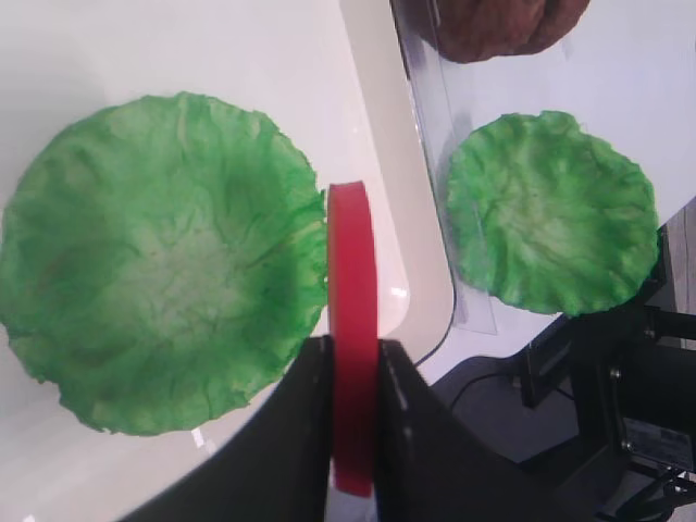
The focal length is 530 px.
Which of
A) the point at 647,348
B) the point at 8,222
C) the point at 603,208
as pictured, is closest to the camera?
the point at 8,222

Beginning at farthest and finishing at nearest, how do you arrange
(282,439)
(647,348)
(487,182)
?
(647,348), (487,182), (282,439)

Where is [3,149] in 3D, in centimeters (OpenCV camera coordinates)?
(-11.1, -2.8, 17.3)

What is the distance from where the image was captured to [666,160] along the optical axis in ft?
1.75

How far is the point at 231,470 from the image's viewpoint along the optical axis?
0.07m

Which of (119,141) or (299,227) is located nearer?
(119,141)

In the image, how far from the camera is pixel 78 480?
0.19 m

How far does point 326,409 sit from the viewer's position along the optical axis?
9.6cm

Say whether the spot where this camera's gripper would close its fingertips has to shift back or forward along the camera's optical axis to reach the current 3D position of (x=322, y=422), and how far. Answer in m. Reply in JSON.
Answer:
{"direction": "back", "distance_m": 0.030}

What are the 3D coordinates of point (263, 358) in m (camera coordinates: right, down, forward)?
(-0.035, 0.049, 0.215)

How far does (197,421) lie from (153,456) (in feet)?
0.09

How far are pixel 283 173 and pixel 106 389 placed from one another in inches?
3.94

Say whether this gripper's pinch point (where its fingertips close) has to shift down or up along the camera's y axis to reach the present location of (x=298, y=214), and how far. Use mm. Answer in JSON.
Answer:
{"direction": "up", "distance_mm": 37}

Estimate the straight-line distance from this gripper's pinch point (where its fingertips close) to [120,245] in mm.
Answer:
100

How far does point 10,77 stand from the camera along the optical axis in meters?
0.17

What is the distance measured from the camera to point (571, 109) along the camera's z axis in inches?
16.40

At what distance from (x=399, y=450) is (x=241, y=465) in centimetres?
2.2

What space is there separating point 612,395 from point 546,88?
262mm

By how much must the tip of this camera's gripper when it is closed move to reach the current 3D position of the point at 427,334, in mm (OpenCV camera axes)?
(42, 25, 168)

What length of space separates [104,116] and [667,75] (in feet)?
1.75

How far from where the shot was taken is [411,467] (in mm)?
70

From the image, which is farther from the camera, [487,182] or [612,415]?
[612,415]

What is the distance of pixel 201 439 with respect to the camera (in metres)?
0.22

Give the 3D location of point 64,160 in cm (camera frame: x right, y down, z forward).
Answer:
(-8.8, -2.4, 16.6)

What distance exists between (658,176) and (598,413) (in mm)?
238

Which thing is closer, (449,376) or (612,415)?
(449,376)

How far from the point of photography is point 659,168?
52.4 centimetres
